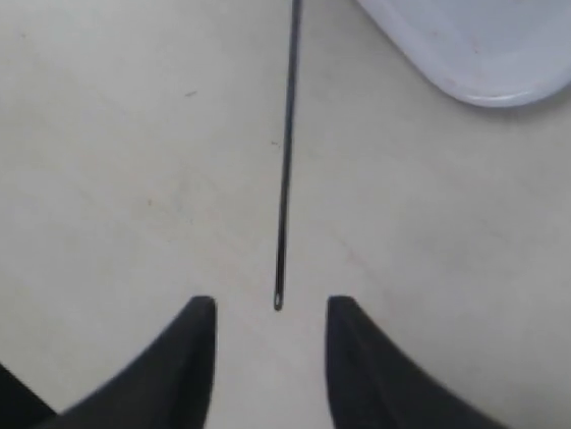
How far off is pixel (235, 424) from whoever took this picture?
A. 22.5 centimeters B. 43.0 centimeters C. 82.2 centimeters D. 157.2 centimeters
A
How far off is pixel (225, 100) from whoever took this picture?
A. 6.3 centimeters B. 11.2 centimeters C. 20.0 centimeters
C
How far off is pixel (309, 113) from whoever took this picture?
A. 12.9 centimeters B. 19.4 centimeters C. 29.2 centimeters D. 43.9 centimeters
B
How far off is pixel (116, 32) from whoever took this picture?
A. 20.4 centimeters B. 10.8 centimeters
A
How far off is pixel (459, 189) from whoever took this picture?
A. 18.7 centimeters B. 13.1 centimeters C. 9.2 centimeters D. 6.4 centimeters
A
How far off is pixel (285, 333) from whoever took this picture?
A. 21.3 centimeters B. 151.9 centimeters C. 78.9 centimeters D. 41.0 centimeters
A
